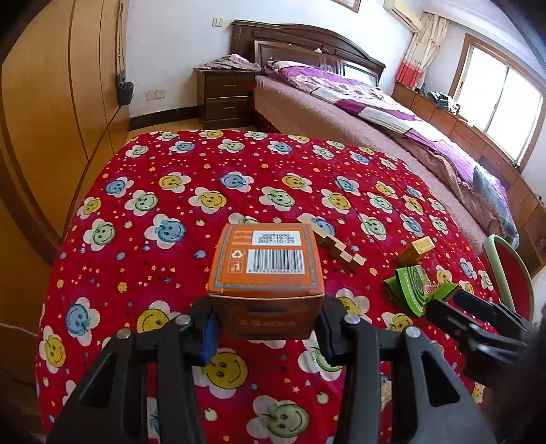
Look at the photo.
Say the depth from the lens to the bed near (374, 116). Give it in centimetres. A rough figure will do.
The bed near (374, 116) sits about 88 cm away.
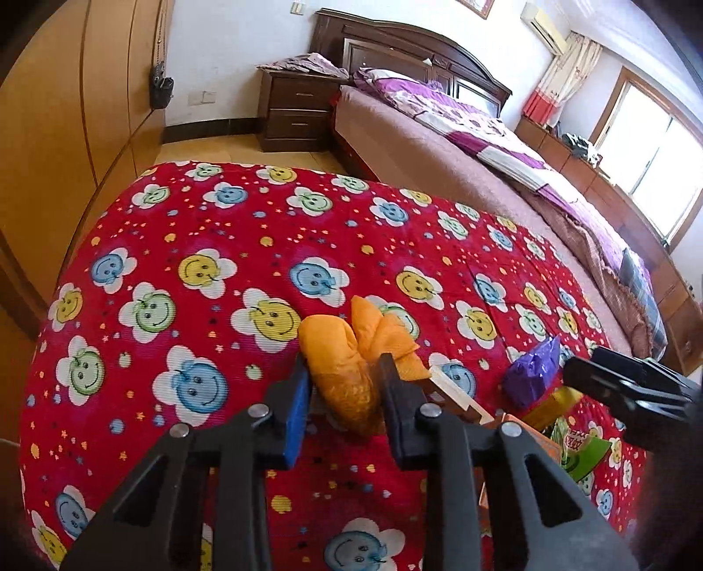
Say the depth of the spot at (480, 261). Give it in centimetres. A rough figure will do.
The spot at (480, 261) sits about 24 cm away.
